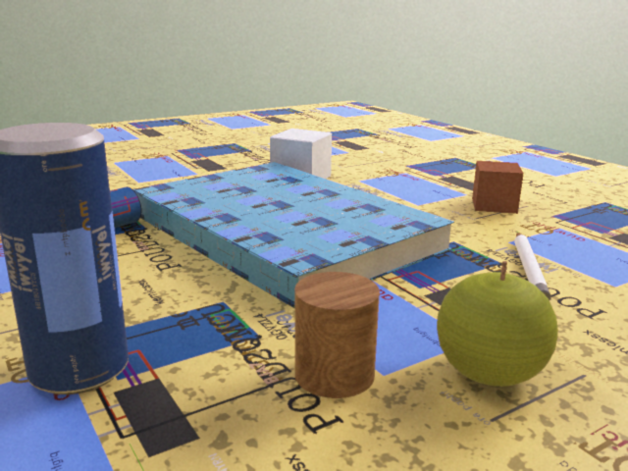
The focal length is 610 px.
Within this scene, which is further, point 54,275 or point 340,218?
point 340,218

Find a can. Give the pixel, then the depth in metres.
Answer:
[62,255], 0.289 metres

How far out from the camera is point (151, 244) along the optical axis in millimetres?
513

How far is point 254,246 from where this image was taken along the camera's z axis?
44.7cm

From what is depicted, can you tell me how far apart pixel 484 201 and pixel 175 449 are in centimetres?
41.6

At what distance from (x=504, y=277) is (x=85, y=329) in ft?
0.711

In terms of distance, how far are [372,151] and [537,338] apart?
556mm

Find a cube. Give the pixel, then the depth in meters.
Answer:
(303, 151), 0.659 meters

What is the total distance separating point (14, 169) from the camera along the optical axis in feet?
0.891

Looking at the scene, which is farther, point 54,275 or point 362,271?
point 362,271

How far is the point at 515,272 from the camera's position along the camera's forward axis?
18.55 inches

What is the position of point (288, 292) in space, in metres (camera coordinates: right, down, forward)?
(-0.017, 0.039, 0.412)

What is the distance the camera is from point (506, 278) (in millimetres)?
324

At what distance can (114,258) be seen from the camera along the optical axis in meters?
0.315

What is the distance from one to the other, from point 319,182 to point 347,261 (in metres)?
0.187

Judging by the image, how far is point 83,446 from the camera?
28.3cm

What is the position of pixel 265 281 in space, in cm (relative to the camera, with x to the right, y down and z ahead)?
(-3.4, 3.2, 43.1)

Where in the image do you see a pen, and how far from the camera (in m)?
[531,264], 0.460 m

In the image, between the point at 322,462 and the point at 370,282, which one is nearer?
the point at 322,462

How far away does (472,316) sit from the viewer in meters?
0.310
